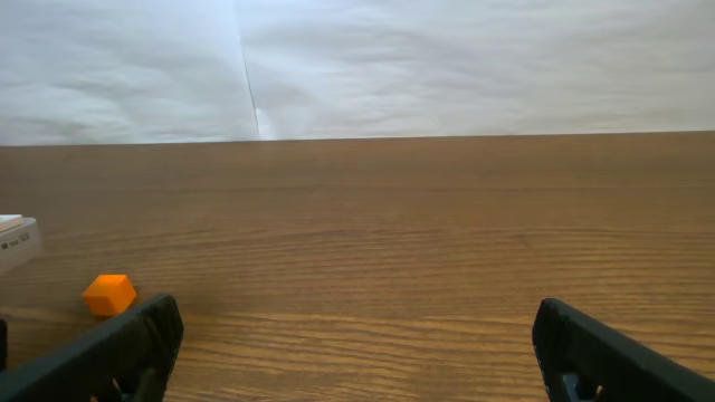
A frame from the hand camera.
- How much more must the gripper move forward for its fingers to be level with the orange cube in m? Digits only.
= 0.17
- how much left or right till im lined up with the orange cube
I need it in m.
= 0.22 to the left
